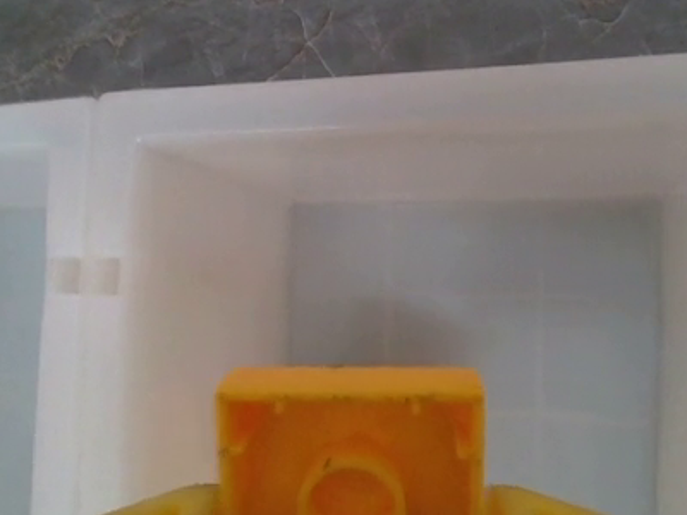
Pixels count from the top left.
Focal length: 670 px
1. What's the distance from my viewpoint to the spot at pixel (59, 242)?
5.1 inches.
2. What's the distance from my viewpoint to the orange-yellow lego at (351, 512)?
3.4 inches.
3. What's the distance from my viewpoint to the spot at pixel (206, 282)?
5.8 inches.
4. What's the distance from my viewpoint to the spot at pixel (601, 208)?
6.7 inches.
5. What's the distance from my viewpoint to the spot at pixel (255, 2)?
8.3 inches.
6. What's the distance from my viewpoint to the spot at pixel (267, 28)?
8.2 inches.
